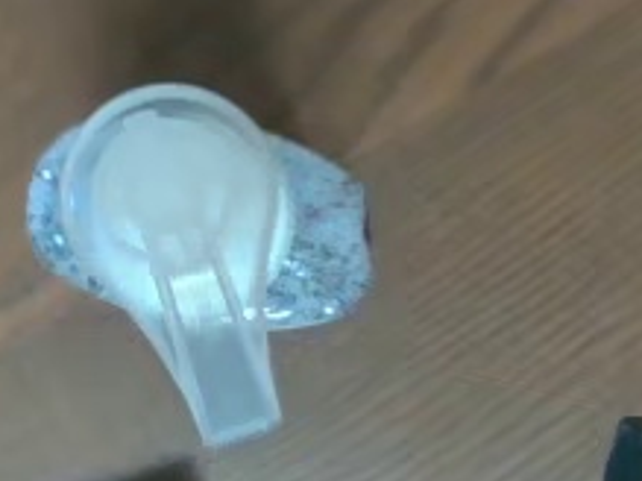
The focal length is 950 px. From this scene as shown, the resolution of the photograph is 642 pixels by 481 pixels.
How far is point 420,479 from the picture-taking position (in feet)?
1.02

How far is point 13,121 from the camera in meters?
0.31

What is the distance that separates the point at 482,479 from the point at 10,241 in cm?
16.9

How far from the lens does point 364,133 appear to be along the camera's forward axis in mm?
316

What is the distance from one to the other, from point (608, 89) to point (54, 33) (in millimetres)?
185

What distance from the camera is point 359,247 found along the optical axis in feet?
0.72

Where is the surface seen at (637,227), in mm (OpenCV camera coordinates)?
(100, -5, 319)

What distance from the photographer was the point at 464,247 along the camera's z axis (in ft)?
1.04

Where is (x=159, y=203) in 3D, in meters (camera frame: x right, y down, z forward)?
(-0.029, -0.007, 0.167)

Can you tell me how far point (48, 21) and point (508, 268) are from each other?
17.3 cm

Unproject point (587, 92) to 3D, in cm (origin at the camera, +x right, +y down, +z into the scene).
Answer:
(8.7, -4.9, 32.0)

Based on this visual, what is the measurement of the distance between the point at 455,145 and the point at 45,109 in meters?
0.14

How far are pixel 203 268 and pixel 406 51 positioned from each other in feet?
0.55

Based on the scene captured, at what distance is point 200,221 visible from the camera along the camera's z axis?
0.557ft

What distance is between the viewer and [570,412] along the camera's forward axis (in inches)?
12.43

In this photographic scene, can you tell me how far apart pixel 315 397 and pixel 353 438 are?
1.7 centimetres

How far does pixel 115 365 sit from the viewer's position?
1.012 ft

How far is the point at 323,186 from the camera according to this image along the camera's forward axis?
0.705ft
